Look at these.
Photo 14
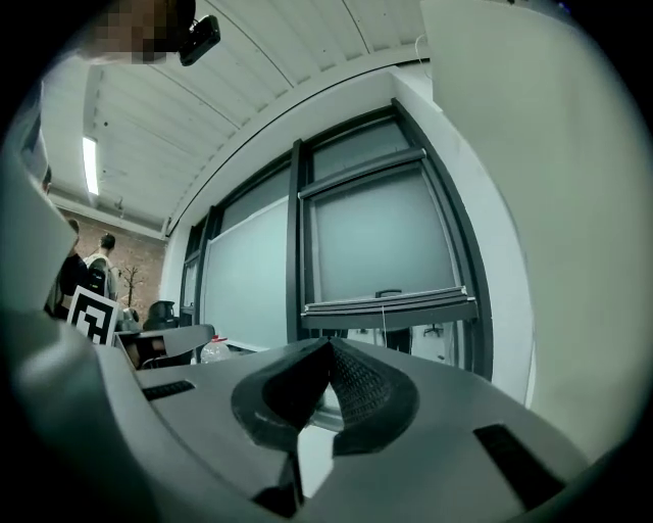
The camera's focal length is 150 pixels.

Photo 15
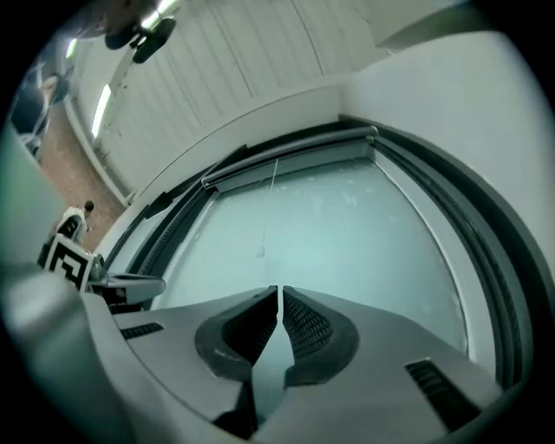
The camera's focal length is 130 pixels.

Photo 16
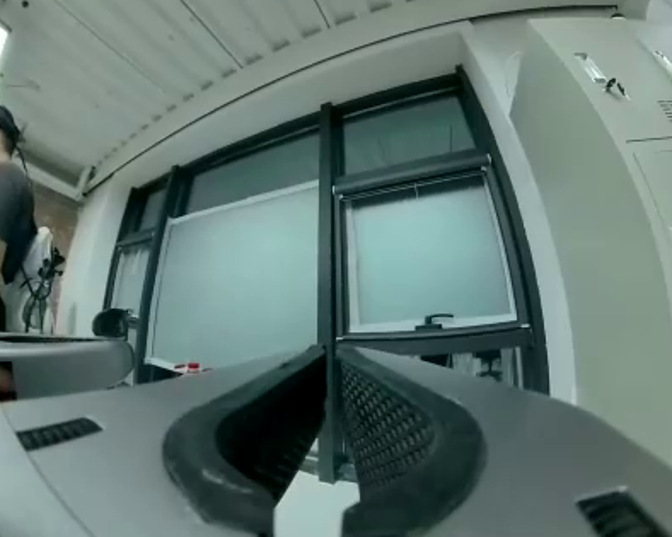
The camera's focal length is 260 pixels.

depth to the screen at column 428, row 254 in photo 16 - 47.7 inches
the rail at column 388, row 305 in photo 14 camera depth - 25.8 inches
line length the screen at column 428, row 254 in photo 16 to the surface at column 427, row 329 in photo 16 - 13.9 inches
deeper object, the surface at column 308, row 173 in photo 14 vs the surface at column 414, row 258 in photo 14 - the surface at column 308, row 173 in photo 14
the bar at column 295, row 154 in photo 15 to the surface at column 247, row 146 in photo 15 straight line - 36.2 inches
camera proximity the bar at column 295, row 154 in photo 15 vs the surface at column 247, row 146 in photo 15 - the bar at column 295, row 154 in photo 15
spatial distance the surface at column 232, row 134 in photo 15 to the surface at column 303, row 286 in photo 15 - 54.1 inches
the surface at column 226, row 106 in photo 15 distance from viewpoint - 42.8 inches
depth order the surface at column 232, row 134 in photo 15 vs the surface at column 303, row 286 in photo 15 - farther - the surface at column 232, row 134 in photo 15
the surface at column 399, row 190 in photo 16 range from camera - 52.4 inches
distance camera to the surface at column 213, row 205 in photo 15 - 23.6 inches
